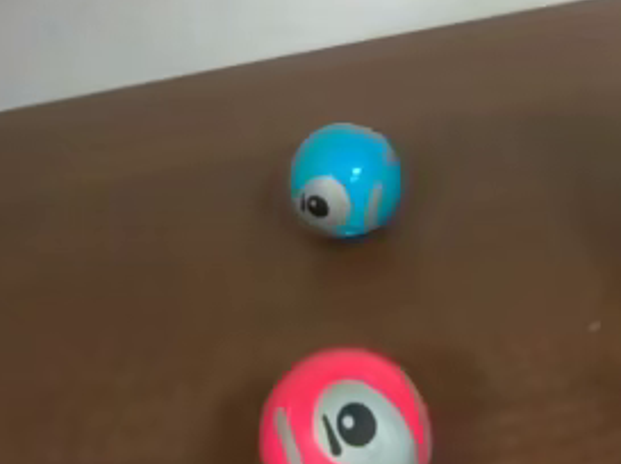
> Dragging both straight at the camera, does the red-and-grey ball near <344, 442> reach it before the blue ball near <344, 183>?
yes
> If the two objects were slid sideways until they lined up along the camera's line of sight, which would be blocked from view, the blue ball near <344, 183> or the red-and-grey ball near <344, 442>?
the blue ball
